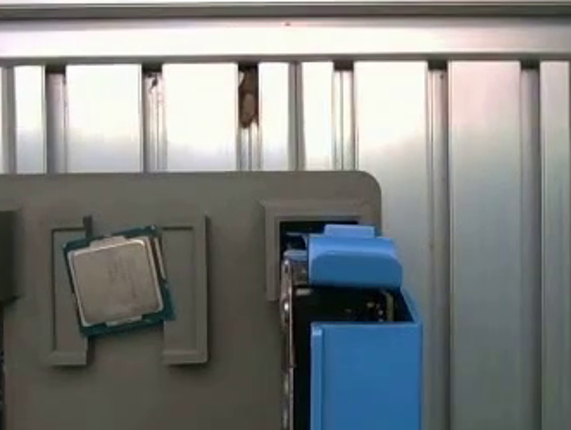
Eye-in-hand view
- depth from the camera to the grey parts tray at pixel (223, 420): 27.9 centimeters
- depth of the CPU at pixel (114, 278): 26.6 centimeters
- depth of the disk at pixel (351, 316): 13.1 centimeters
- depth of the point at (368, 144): 28.8 centimeters
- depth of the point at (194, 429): 27.9 centimeters
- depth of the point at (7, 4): 28.1 centimeters
